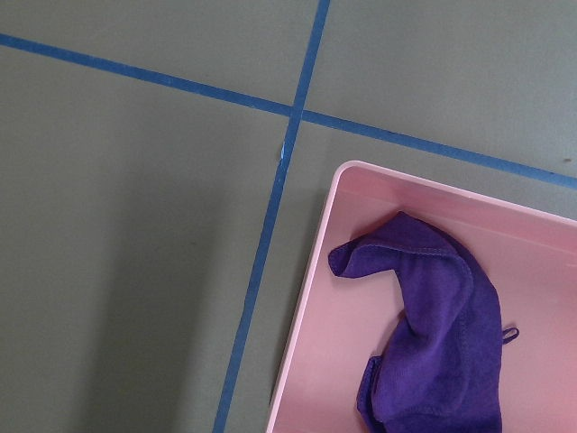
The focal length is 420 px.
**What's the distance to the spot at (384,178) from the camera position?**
Roughly 29.6 centimeters

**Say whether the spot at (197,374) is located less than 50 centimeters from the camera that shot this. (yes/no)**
Yes

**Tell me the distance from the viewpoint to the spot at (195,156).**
Roughly 37.8 centimeters

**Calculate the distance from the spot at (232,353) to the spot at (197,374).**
Roughly 3.6 centimeters

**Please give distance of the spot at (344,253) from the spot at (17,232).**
Roughly 29.3 centimeters

